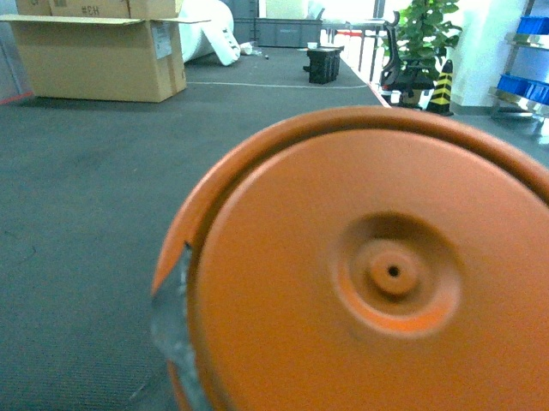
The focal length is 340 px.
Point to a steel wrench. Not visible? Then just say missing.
missing
